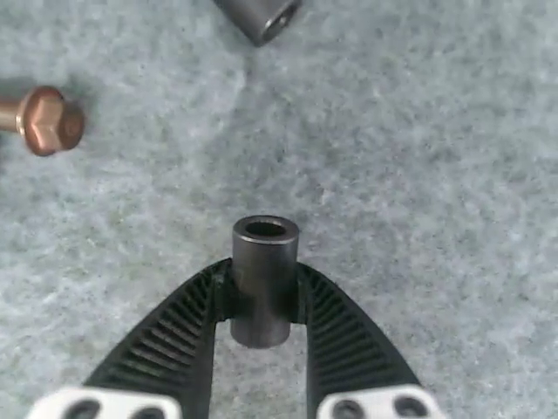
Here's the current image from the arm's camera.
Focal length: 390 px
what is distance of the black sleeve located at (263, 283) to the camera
10.9 centimeters.
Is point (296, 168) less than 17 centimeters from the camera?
Yes.
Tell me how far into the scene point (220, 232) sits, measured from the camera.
13.2 centimeters.
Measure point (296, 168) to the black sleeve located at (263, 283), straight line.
4.0 centimeters.
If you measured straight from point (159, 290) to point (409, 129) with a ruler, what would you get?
9.9 centimeters.
